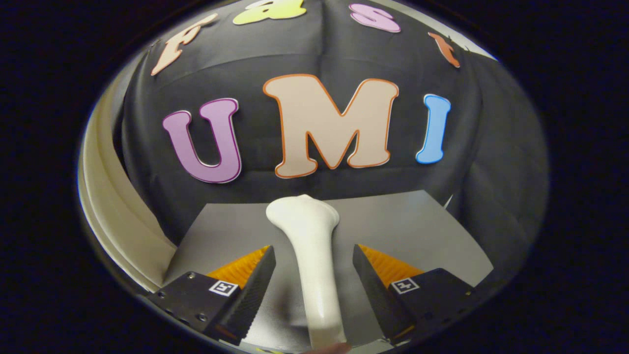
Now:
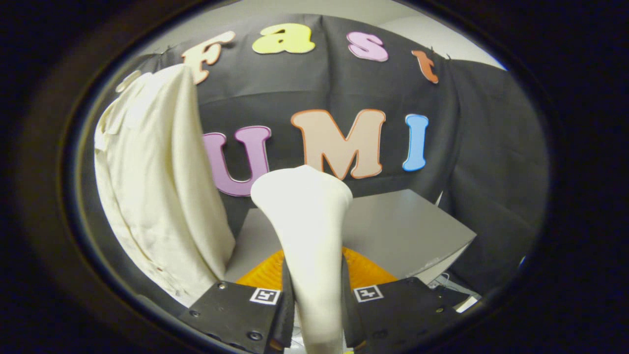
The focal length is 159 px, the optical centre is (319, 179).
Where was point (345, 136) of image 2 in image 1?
[341, 111]
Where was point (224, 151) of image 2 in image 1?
[190, 131]
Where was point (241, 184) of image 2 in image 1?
[211, 168]
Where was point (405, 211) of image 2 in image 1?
[413, 226]
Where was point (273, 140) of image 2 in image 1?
[244, 116]
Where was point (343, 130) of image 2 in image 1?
[338, 102]
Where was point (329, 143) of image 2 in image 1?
[317, 119]
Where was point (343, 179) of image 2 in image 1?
[335, 168]
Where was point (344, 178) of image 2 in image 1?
[337, 166]
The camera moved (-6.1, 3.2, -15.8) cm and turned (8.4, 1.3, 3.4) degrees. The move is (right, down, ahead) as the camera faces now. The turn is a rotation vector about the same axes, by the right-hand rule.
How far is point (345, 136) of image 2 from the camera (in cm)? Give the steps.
Match in image 1: (341, 111)
Lens distortion: too large to triangulate
Estimated depth ≈ 57.2 cm
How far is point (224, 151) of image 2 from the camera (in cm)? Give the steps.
Match in image 1: (190, 131)
Lens distortion: too large to triangulate
Estimated depth ≈ 52.3 cm
